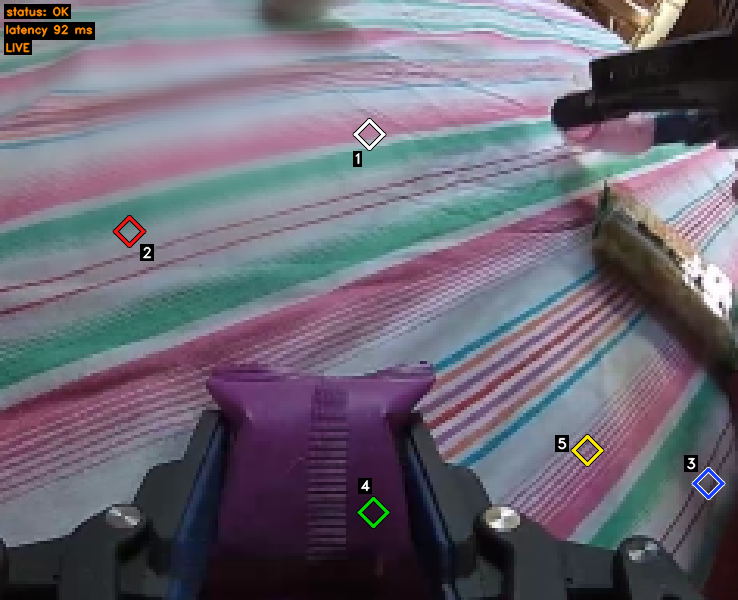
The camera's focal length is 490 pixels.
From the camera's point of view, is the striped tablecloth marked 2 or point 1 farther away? point 1
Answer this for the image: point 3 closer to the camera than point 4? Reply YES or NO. NO
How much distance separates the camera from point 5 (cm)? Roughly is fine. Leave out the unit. 16
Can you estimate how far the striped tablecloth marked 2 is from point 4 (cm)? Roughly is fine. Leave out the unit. 12
